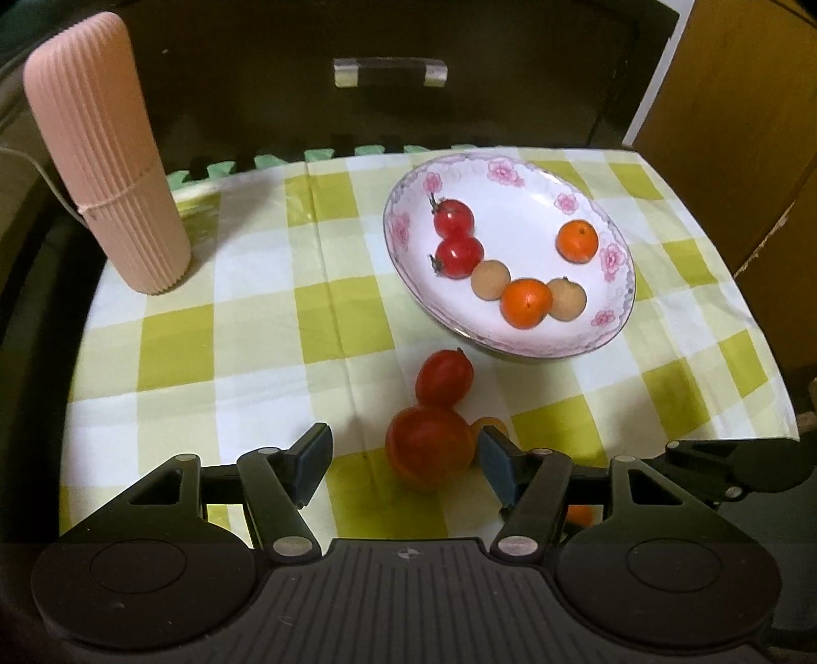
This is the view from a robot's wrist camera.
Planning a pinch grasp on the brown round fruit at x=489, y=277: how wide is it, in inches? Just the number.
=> 0.9
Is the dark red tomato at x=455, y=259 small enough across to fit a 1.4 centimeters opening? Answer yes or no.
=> No.
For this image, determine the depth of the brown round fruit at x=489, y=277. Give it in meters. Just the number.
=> 0.230
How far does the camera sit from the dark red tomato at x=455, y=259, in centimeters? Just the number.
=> 23.5
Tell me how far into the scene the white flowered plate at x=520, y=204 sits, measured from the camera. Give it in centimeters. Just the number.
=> 28.9
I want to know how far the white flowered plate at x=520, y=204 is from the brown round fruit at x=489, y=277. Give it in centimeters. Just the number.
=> 10.4
